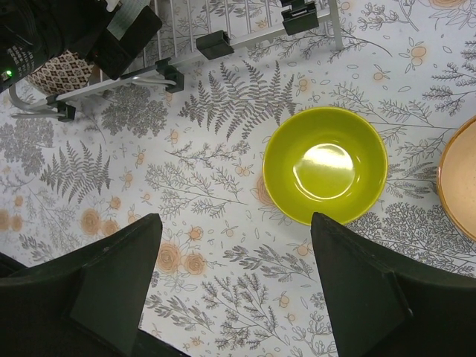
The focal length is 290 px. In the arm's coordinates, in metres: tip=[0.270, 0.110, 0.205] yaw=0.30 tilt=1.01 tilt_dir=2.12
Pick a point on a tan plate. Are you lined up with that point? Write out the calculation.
Tan plate: pixel (457, 169)
Spot straight below the gripper: (292, 213)
Offset right in the picture ≈ 0.144 m
Offset up in the picture ≈ 0.040 m
Picture right, in the arm's axes = (cos(yaw), sin(yaw)) = (cos(0.30), sin(0.30)) = (0.955, 0.296)
Picture up, in the arm's axes = (-sin(yaw), cos(yaw)) = (-0.296, 0.955)
Move = offset right × picture right + offset up × picture up = 0.144 × (0.955, 0.296) + 0.040 × (-0.296, 0.955) = (0.126, 0.081) m
Goal = tip + move = (0.270, 0.110) + (0.126, 0.081) = (0.396, 0.191) m
Distance to move = √(0.126² + 0.081²) = 0.150 m
Lined up (within 0.02 m)? 0.150 ≥ 0.02, so no
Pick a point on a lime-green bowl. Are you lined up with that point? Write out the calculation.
Lime-green bowl: pixel (326, 163)
Spot straight below the gripper: (292, 213)
Offset right in the picture ≈ 0.029 m
Offset up in the picture ≈ 0.053 m
Picture right, in the arm's axes = (cos(yaw), sin(yaw)) = (cos(0.30), sin(0.30)) = (0.955, 0.296)
Picture up, in the arm's axes = (-sin(yaw), cos(yaw)) = (-0.296, 0.955)
Move = offset right × picture right + offset up × picture up = 0.029 × (0.955, 0.296) + 0.053 × (-0.296, 0.955) = (0.012, 0.059) m
Goal = tip + move = (0.270, 0.110) + (0.012, 0.059) = (0.282, 0.169) m
Distance to move = √(0.012² + 0.059²) = 0.060 m
Lined up (within 0.02 m)? 0.060 ≥ 0.02, so no
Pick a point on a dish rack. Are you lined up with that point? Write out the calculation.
Dish rack: pixel (190, 33)
Spot straight below the gripper: (292, 213)
Offset right in the picture ≈ -0.139 m
Offset up in the picture ≈ 0.238 m
Picture right, in the arm's axes = (cos(yaw), sin(yaw)) = (cos(0.30), sin(0.30)) = (0.955, 0.296)
Picture up, in the arm's axes = (-sin(yaw), cos(yaw)) = (-0.296, 0.955)
Move = offset right × picture right + offset up × picture up = -0.139 × (0.955, 0.296) + 0.238 × (-0.296, 0.955) = (-0.203, 0.186) m
Goal = tip + move = (0.270, 0.110) + (-0.203, 0.186) = (0.067, 0.296) m
Distance to move = √((-0.203)² + 0.186²) = 0.275 m
Lined up (within 0.02 m)? 0.275 ≥ 0.02, so no
